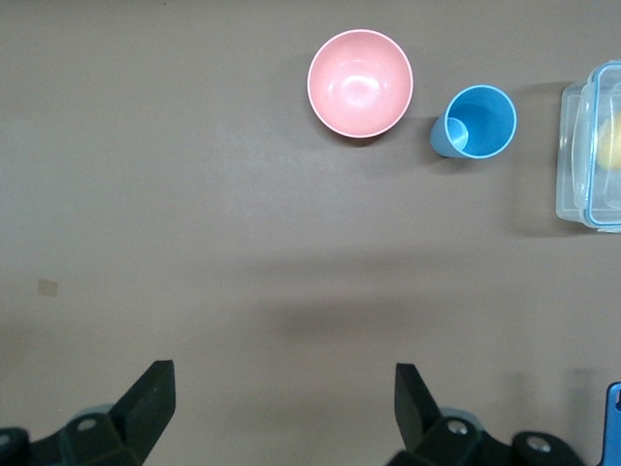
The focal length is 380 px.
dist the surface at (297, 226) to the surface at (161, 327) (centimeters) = 25.7
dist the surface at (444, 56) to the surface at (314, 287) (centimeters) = 38.1
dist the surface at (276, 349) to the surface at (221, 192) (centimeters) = 24.7
